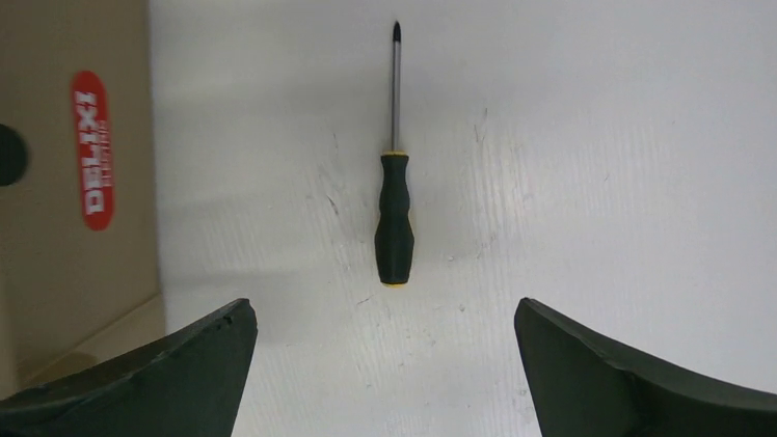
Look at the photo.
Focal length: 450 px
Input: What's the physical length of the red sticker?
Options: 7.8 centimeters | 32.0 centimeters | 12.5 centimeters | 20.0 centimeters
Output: 7.8 centimeters
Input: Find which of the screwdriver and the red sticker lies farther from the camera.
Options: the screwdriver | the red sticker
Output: the screwdriver
